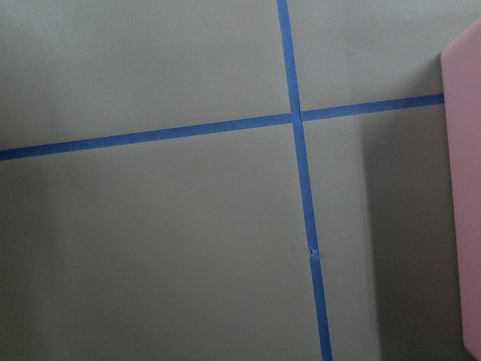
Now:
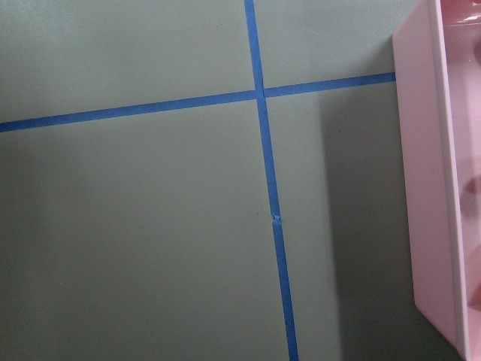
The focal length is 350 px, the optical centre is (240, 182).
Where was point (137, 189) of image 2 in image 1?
[163, 221]
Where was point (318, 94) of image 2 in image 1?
[359, 117]
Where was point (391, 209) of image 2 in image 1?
[439, 242]
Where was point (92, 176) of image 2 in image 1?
[113, 207]
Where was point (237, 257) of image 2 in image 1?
[271, 295]
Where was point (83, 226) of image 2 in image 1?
[103, 261]
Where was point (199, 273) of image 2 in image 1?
[230, 312]
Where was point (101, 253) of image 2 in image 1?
[123, 290]
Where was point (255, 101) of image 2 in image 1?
[290, 125]
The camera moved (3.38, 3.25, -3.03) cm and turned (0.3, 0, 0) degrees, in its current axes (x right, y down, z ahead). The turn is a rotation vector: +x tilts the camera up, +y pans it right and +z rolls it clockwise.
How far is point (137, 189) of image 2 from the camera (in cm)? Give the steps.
In image 1: (163, 221)
Lens distortion: small
With the camera's turn undone = (163, 221) rotated by (-0.3, 0, 0) degrees = (163, 223)
Disparity in y = 223 - 189 = 34 px
Pixels from centre = 223 - 182 = 41 px
Depth = (focal length · move down - pixels from centre · move ahead) / disparity = (350 · 3.25 - 41 · (-3.03)) / 34 = (1137.5 - (-124.23)) / 34 = 1261.73 / 34 = 37.1 cm
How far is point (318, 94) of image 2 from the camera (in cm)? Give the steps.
In image 1: (359, 117)
Lens distortion: small
With the camera's turn undone = (359, 117) rotated by (-0.3, 0, 0) degrees = (359, 119)
Disparity in x = 359 - 318 = 41 px
Pixels from centre = 359 - 240 = 119 px
Depth = (focal length · move right - pixels from centre · move ahead) / disparity = (350 · 3.38 - 119 · (-3.03)) / 41 = (1183 - (-360.57)) / 41 = 1543.57 / 41 = 37.6 cm
